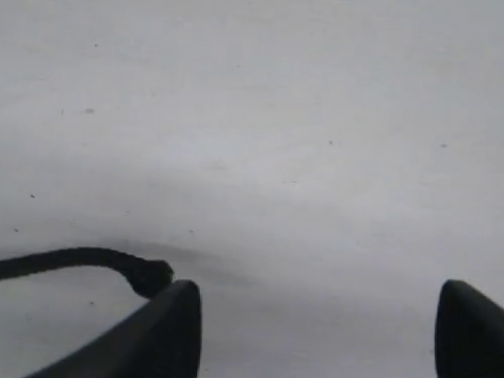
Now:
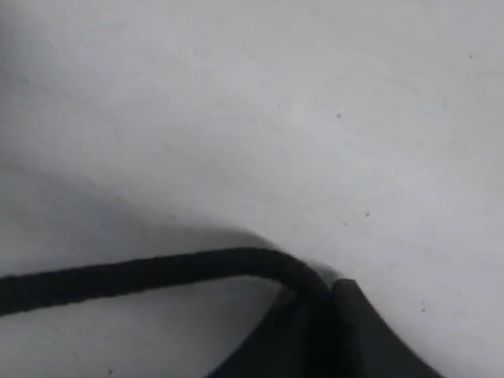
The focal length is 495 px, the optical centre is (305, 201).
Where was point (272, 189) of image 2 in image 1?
[23, 51]
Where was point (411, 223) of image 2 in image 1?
[123, 52]
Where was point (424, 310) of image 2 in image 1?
[151, 103]
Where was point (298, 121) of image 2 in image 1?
[25, 7]
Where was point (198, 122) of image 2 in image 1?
out of view
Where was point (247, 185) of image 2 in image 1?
[7, 52]
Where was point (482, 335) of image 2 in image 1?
[196, 110]
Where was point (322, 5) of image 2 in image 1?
out of view
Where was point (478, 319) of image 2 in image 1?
[189, 101]
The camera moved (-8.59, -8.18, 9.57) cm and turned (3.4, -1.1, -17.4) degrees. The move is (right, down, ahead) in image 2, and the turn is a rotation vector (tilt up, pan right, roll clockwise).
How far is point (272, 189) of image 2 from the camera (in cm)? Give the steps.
Same point in image 1: (23, 51)
Lens distortion: small
Corrected for the turn = (23, 51) rotated by (-3.4, 1.1, 17.4) degrees = (92, 10)
Disparity in x = 92 − 272 = -180 px
Pixels from centre = 92 − 305 = -213 px
Depth = (focal length × move right − pixels from centre × move ahead) / disparity = (495 × (-8.59) − (-213) × 9.57) / (-180) = (-4252.05 − (-2038.41)) / (-180) = -2213.64 / (-180) = 12.3 cm
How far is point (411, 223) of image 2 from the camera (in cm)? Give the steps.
Same point in image 1: (123, 52)
Lens distortion: small
Corrected for the turn = (123, 52) rotated by (-3.4, 1.1, 17.4) degrees = (184, 39)
Disparity in x = 184 − 411 = -227 px
Pixels from centre = 184 − 305 = -121 px
Depth = (focal length × move right − pixels from centre × move ahead) / disparity = (495 × (-8.59) − (-121) × 9.57) / (-227) = (-4252.05 − (-1157.97)) / (-227) = -3094.08 / (-227) = 13.6 cm
